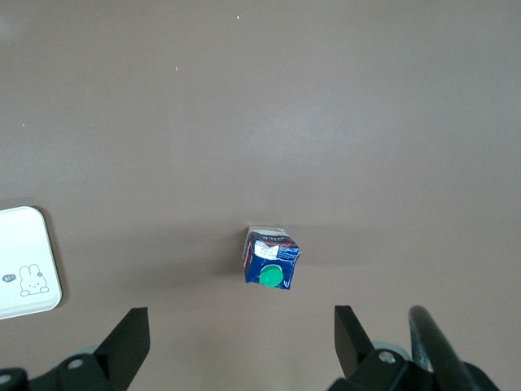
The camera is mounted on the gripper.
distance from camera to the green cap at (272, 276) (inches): 17.7
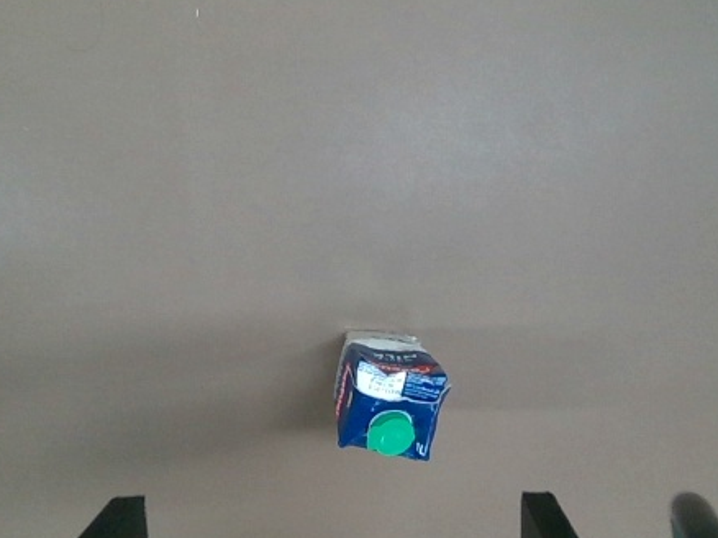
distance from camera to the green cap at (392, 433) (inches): 17.6
